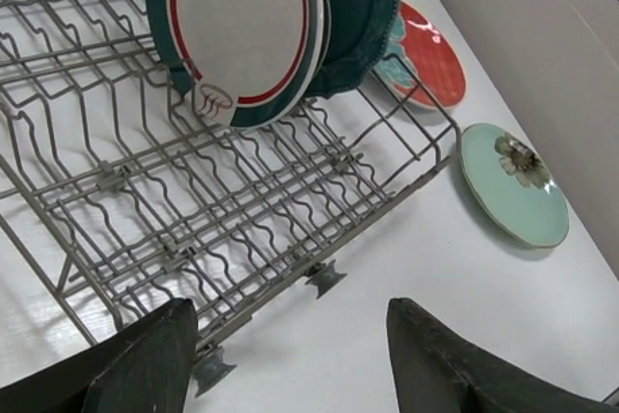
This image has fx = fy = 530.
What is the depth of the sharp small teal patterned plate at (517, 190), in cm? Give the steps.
True span ≈ 19.6 cm
Edge pixels: (473, 125), (553, 246)
Apparent span = sqrt((553 - 473)^2 + (246 - 125)^2) = 145 px
Depth = focal length * true span / apparent span = 530 * 19.6 / 145 = 71.6 cm
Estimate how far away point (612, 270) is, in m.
0.826
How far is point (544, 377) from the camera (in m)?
0.593
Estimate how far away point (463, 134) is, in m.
0.708
